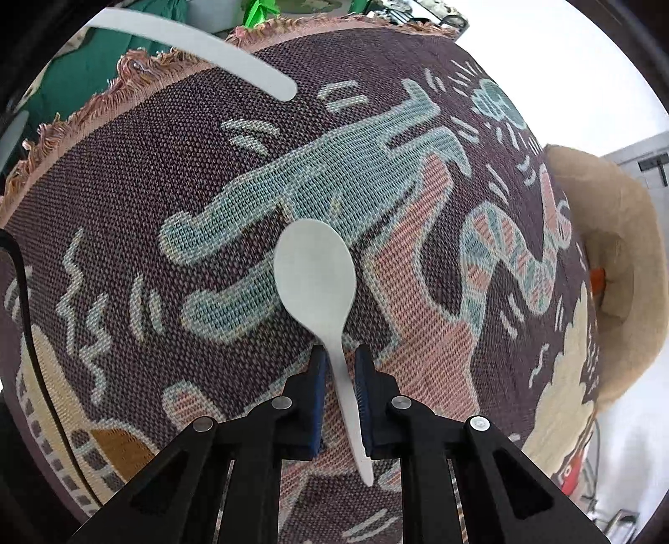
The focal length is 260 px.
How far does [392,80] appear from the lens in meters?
0.156

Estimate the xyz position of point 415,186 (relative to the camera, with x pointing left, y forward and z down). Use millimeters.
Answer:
(-49, 151, -65)

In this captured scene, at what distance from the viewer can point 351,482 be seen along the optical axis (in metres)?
0.126

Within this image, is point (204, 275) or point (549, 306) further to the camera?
point (549, 306)

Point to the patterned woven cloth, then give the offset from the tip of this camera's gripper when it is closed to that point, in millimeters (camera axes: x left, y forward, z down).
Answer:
[418,293], offset (-45, 16, -33)

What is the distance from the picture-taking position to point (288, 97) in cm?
13.1

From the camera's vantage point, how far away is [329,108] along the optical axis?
5.43 inches

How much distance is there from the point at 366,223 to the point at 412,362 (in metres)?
0.083

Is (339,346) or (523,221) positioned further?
(523,221)

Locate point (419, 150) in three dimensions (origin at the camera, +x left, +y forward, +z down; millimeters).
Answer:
(-55, 154, -95)

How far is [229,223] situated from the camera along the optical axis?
0.391 ft

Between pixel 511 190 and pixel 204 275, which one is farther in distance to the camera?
pixel 511 190

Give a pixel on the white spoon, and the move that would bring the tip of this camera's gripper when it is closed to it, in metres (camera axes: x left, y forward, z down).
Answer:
[316, 274], offset (0.012, -0.006, -0.043)

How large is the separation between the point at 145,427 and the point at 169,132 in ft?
0.564

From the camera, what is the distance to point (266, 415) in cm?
7.1

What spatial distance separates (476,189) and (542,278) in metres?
0.110

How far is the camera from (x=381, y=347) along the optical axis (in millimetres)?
136

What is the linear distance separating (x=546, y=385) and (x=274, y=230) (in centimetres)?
28.1

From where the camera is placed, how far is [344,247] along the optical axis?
0.418 feet
